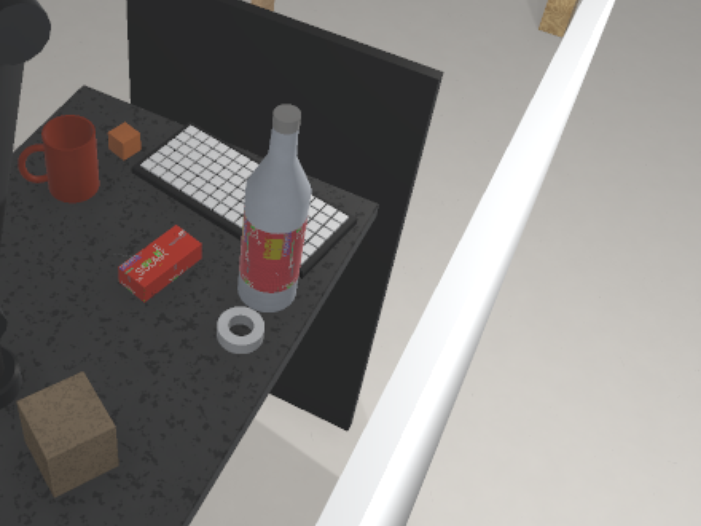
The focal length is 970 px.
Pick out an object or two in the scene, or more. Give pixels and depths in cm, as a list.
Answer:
- mug (67, 166): 124.8 cm
- box (69, 434): 98.6 cm

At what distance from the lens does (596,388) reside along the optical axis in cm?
226.6

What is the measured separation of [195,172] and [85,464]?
47.9 centimetres

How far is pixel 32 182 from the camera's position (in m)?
1.28

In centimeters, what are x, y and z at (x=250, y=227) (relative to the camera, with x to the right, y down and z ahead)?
(-11.6, -4.2, 112.5)

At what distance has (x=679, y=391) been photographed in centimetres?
229.4

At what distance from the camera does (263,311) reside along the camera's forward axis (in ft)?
4.03

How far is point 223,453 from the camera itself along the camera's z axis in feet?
3.59

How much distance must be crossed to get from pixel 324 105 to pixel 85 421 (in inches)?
26.91

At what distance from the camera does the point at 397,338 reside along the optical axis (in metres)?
2.27

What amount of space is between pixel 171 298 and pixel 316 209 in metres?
0.25

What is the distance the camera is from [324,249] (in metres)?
1.29

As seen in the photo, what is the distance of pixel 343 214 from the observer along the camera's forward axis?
133.4 cm

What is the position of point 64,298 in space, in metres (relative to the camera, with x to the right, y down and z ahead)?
(-0.361, 0.046, 1.197)
